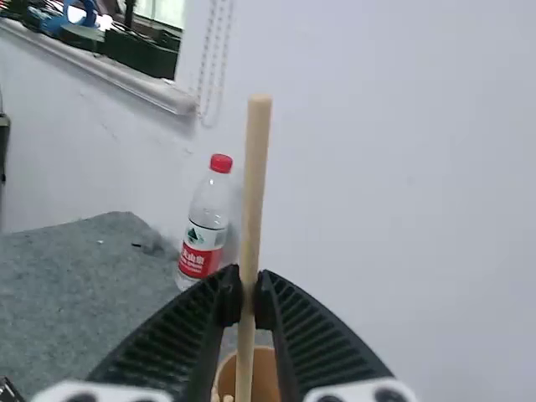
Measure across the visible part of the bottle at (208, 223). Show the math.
True size ≈ 6.1 cm
Opposite edges: (188, 219), (227, 228)
Size in the image = √((227 − 188)² + (228 − 219)²) = 40 px
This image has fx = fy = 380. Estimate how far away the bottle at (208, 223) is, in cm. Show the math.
Depth = focal length × true size ÷ size in the image = 380 × 6.1 ÷ 40 = 58.0 cm
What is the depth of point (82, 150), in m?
0.89
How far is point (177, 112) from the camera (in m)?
0.65
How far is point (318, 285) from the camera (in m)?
0.57
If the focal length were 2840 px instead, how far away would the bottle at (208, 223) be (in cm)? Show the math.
Depth = focal length × true size ÷ size in the image = 2840 × 6.1 ÷ 40 = 433.1 cm
